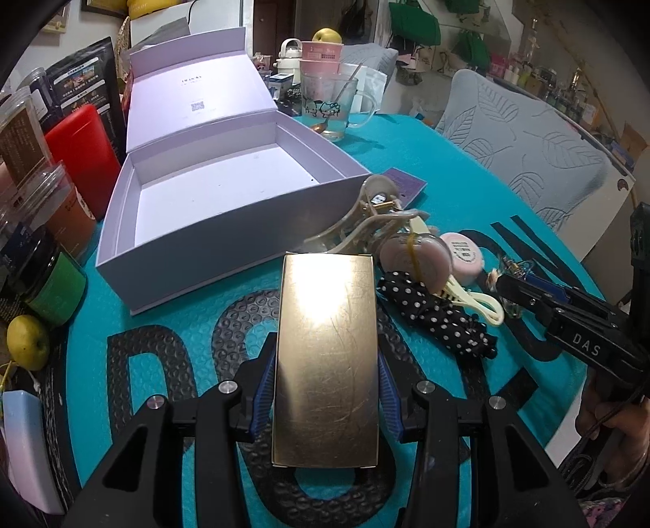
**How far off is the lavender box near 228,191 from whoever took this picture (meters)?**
0.253 m.

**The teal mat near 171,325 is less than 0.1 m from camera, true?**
No.

